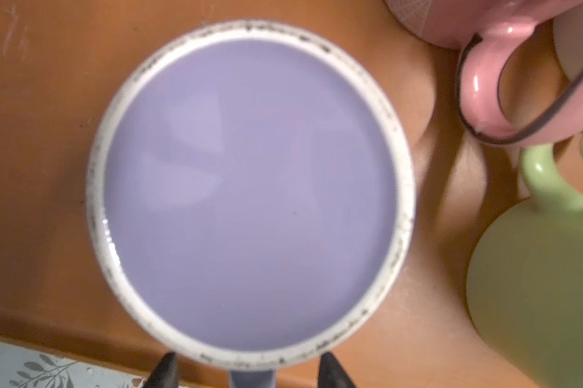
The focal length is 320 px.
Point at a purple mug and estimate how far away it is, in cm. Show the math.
Pixel: (249, 188)
Edge pixels: (130, 75), (371, 316)
Size in pixels = sqrt((371 - 130)**2 + (316 - 75)**2) = 341 px
Physical size ~ 7.3 cm
Distance from the camera = focal length * physical size / size in pixels = 320 * 7.3 / 341 = 6.9 cm
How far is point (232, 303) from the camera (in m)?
0.074
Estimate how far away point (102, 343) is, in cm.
16.7
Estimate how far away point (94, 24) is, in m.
0.153
